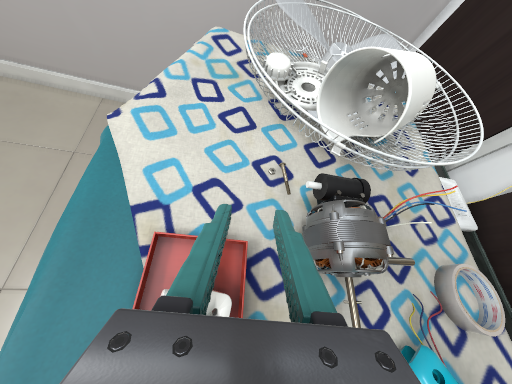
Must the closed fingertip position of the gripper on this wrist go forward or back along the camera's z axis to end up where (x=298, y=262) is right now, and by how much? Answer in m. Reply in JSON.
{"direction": "back", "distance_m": 0.068}

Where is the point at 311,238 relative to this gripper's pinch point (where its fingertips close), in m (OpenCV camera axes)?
(0.067, 0.033, 0.050)

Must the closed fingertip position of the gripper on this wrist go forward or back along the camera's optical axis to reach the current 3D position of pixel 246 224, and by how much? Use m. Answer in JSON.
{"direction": "forward", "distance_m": 0.077}

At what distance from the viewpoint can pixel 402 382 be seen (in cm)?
4.5

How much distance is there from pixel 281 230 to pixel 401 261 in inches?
7.75

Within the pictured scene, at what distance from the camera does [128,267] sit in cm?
19.2

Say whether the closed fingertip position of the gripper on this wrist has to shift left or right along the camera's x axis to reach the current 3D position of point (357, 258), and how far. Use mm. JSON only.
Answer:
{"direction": "right", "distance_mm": 103}

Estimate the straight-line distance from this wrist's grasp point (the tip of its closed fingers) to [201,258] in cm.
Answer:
7.9

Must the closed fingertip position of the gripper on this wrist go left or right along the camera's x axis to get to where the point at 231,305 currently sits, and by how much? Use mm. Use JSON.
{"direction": "left", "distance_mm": 21}

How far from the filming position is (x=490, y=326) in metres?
0.26

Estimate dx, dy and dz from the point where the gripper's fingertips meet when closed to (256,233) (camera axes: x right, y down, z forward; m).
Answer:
(0.004, 0.032, 0.075)

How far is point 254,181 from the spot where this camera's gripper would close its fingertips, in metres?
0.11

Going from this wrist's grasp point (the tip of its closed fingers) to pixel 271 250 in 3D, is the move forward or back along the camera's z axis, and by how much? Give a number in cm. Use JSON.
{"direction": "forward", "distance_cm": 7.2}

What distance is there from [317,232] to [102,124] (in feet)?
4.23

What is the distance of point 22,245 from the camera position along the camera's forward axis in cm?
73.9

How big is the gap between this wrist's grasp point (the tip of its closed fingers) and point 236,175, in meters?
0.11

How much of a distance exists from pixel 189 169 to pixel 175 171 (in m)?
0.02

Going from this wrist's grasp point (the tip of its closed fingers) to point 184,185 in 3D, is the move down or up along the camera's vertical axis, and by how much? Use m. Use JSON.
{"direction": "up", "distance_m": 0.029}

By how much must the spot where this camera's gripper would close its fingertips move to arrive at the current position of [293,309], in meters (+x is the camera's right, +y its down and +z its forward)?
(0.019, 0.031, -0.084)

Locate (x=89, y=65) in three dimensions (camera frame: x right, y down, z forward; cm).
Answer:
(-83.1, -63.1, 94.0)
